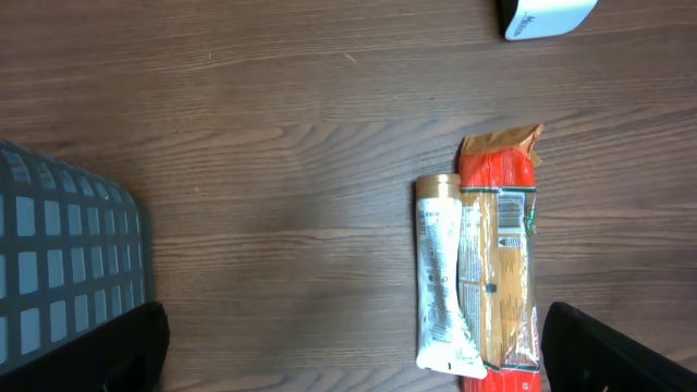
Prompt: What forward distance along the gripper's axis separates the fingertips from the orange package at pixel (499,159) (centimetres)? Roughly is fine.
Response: 28 centimetres

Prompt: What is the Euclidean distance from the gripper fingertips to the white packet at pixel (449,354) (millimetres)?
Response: 311 millimetres

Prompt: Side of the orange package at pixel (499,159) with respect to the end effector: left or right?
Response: Right

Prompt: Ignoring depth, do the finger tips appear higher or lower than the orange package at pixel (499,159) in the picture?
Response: Lower

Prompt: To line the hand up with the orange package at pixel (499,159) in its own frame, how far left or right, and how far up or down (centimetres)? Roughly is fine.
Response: Right: 16 centimetres / down: 5 centimetres

